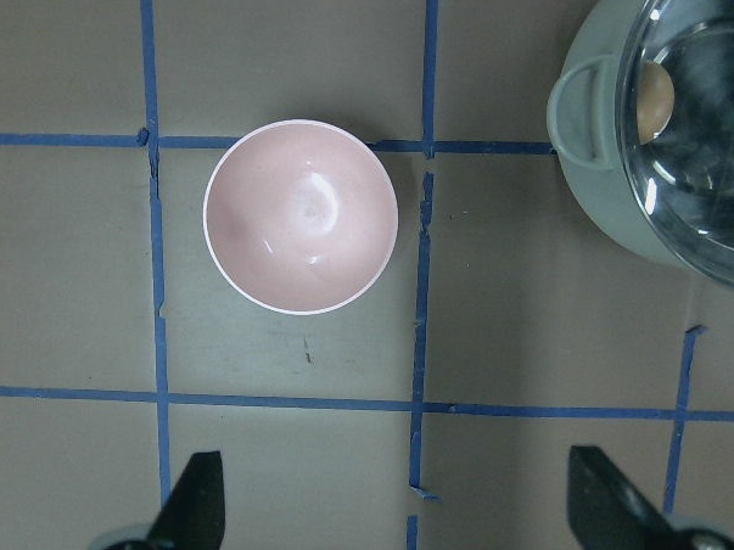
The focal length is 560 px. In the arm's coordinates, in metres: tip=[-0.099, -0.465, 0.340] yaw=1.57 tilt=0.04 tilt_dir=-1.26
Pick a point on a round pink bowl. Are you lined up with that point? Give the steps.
Round pink bowl: at (302, 211)
Spot straight below the gripper: (379, 278)
Error right in the picture ≈ -0.066 m
Error up in the picture ≈ 0.061 m
Picture right, in the arm's axes = (cos(yaw), sin(yaw)) = (cos(1.57), sin(1.57)) = (0.001, 1.000)
Picture up, in the arm's axes = (-sin(yaw), cos(yaw)) = (-1.000, 0.001)
Move = error right * picture right + error up * picture up = -0.066 * (0.001, 1.000) + 0.061 * (-1.000, 0.001) = (-0.061, -0.066) m
Target = tip + move = (-0.099, -0.465) + (-0.061, -0.066) = (-0.160, -0.531) m
Distance to move = sqrt((-0.061)^2 + (-0.066)^2) = 0.090 m
Lined up (within 0.02 m)? 0.090 >= 0.02, so no
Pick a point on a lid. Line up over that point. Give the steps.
Lid: at (681, 162)
Spot straight below the gripper: (379, 278)
Error right in the picture ≈ 0.231 m
Error up in the picture ≈ 0.094 m
Picture right, in the arm's axes = (cos(yaw), sin(yaw)) = (cos(1.57), sin(1.57)) = (0.001, 1.000)
Picture up, in the arm's axes = (-sin(yaw), cos(yaw)) = (-1.000, 0.001)
Move = error right * picture right + error up * picture up = 0.231 * (0.001, 1.000) + 0.094 * (-1.000, 0.001) = (-0.094, 0.231) m
Target = tip + move = (-0.099, -0.465) + (-0.094, 0.231) = (-0.193, -0.234) m
Distance to move = sqrt((-0.094)^2 + 0.231^2) = 0.249 m
Lined up before the move (within 0.02 m)? 0.249 >= 0.02, so no
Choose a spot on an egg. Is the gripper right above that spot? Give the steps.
Egg: at (656, 89)
Spot straight below the gripper: (379, 278)
Error right in the picture ≈ 0.195 m
Error up in the picture ≈ 0.143 m
Picture right, in the arm's axes = (cos(yaw), sin(yaw)) = (cos(1.57), sin(1.57)) = (0.001, 1.000)
Picture up, in the arm's axes = (-sin(yaw), cos(yaw)) = (-1.000, 0.001)
Move = error right * picture right + error up * picture up = 0.195 * (0.001, 1.000) + 0.143 * (-1.000, 0.001) = (-0.143, 0.195) m
Target = tip + move = (-0.099, -0.465) + (-0.143, 0.195) = (-0.242, -0.270) m
Distance to move = sqrt((-0.143)^2 + 0.195^2) = 0.242 m
Lined up (within 0.02 m)? 0.242 >= 0.02, so no
